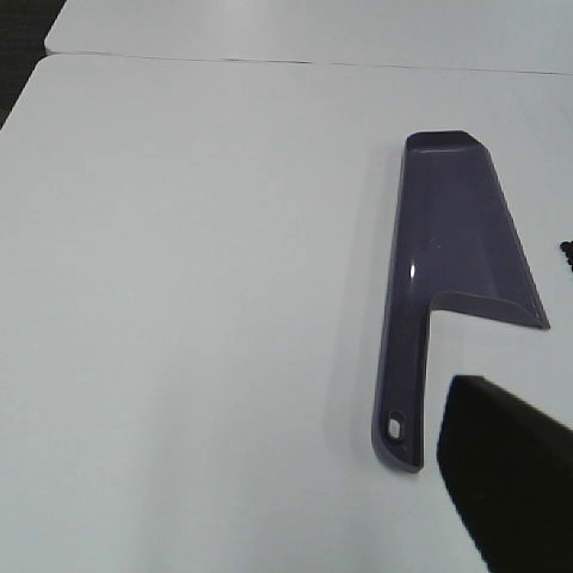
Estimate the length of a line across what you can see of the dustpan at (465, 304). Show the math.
Actual size ≈ 11.6 cm
Endpoints: (387, 296), (545, 314)
Size in pixels = √((545 - 387)² + (314 - 296)²) = 159 px
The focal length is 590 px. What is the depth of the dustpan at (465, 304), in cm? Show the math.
Distance from the camera = focal length × actual size / size in pixels = 590 × 11.6 / 159 = 43.0 cm
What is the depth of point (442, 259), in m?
0.46
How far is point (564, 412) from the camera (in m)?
0.39
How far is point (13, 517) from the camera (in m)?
0.34
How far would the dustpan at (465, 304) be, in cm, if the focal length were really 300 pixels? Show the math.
Distance from the camera = focal length × actual size / size in pixels = 300 × 11.6 / 159 = 21.9 cm
